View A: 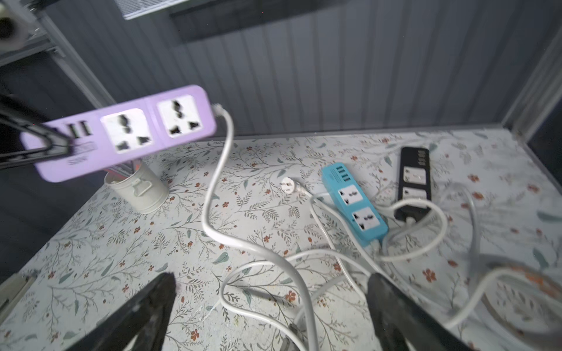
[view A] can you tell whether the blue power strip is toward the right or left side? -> Right
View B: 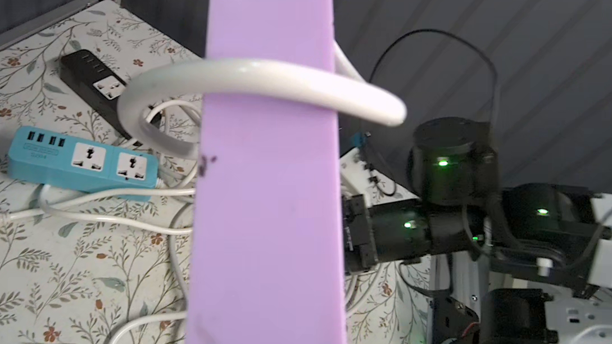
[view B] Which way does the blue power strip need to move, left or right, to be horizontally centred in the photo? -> Right
